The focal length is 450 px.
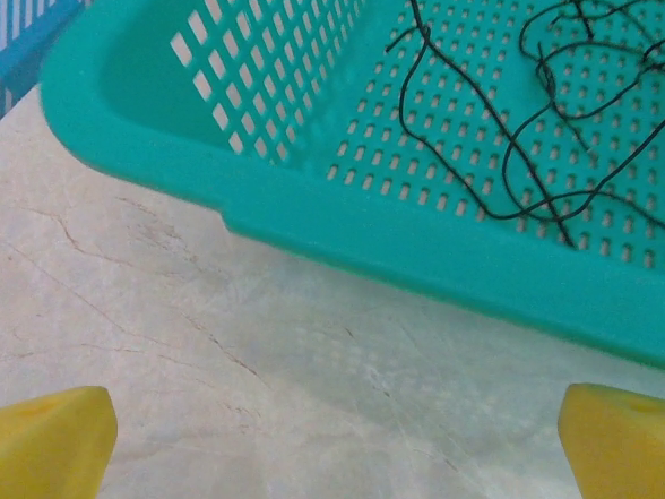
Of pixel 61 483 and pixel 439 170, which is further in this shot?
pixel 439 170

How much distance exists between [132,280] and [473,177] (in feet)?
0.535

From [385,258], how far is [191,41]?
101 mm

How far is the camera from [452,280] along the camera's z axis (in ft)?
0.262

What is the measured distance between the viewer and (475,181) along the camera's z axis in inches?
8.19

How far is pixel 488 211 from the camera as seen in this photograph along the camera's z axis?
0.651ft

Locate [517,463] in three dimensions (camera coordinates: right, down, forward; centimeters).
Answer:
(6.6, 7.6, 15.7)

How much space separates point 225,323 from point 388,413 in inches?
2.93

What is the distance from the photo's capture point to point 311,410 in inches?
6.61

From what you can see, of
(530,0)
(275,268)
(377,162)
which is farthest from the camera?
(530,0)

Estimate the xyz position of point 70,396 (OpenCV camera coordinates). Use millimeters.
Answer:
(-50, 28, 84)

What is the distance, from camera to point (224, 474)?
6.26 inches

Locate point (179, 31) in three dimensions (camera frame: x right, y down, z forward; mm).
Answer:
(-46, -65, 130)

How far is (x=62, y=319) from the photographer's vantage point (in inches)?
7.39

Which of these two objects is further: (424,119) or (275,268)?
(424,119)

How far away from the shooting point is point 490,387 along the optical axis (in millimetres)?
169

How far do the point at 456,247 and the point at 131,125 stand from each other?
73 mm

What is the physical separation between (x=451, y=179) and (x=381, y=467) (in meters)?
0.130

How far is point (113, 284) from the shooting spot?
0.637 feet

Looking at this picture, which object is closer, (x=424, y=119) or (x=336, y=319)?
(x=336, y=319)

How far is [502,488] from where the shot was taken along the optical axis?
154 millimetres

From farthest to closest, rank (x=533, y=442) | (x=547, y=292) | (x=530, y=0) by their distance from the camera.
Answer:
1. (x=530, y=0)
2. (x=533, y=442)
3. (x=547, y=292)

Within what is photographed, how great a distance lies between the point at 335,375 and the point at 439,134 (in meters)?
0.128
